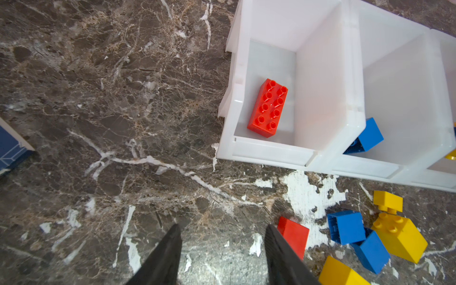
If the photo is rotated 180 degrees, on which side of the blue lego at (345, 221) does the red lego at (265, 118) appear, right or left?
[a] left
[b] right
[b]

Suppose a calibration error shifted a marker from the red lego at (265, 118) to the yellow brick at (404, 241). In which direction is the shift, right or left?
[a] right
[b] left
[a]

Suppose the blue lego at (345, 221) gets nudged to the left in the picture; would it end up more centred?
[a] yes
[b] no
[a]

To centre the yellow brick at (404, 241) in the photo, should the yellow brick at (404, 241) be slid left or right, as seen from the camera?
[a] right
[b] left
[b]

